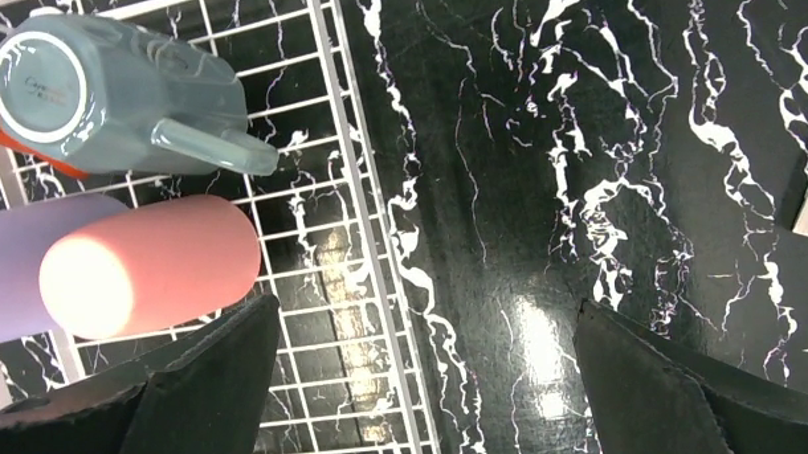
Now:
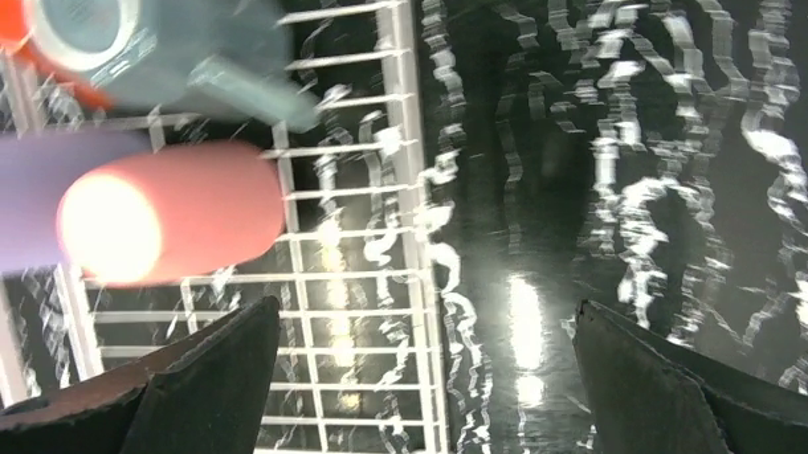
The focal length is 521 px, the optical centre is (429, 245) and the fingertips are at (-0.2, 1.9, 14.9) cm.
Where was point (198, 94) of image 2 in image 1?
[162, 154]
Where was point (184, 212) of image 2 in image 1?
[155, 264]
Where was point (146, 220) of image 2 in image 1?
[117, 276]
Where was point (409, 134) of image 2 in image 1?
[370, 166]
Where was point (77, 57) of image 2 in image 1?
[38, 135]
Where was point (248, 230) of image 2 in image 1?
[223, 275]
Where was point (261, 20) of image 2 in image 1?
[221, 78]
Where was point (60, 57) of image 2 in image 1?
[24, 136]
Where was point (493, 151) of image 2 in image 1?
[454, 173]
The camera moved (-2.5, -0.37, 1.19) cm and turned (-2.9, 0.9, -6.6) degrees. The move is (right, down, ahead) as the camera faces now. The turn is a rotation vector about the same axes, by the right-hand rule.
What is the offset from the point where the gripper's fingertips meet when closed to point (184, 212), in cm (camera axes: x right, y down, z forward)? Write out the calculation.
Same point in image 1: (155, 264)
Lens distortion: small
With the camera's turn undone = (155, 264) rotated by (2.9, -0.9, 6.6) degrees = (145, 205)
Disparity in x = 145 - 184 = -39 px
Pixels from centre = 145 - 429 = -284 px
Depth = (focal length * move right - pixels from centre * move ahead) / disparity = (521 * (-2.5) - (-284) * 1.19) / (-39) = (-1302.5 - (-337.96)) / (-39) = -964.54 / (-39) = 24.7 cm
Right of the camera = (x - centre x) * depth / focal length = (184 - 429) * 24.7 / 521 = -11.6 cm
Down from the camera = (y - centre y) * depth / focal length = (212 - 245) * 24.7 / 521 = -1.6 cm
From the fingertips = (right, down, depth) - fingertips = (-11.6, -1.6, 24.7) - (-0.2, 1.9, 14.9) = (-11.4, -3.5, 9.8) cm
If I closed now, would that point be between the fingertips? no
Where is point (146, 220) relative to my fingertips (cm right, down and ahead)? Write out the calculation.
Same point in image 1: (117, 276)
Lens distortion: small
With the camera's turn undone = (117, 276) rotated by (2.9, -0.9, 6.6) degrees = (106, 213)
Disparity in x = 106 - 146 = -40 px
Pixels from centre = 106 - 429 = -323 px
Depth = (focal length * move right - pixels from centre * move ahead) / disparity = (521 * (-2.5) - (-323) * 1.19) / (-40) = (-1302.5 - (-384.37)) / (-40) = -918.13 / (-40) = 23.0 cm
Right of the camera ≈ -12.7 cm
Down from the camera ≈ -1.1 cm
From the fingertips = (right, down, depth) - fingertips = (-12.7, -1.1, 23.0) - (-0.2, 1.9, 14.9) = (-12.5, -3.0, 8.1) cm
If I closed now, would that point be between the fingertips? no
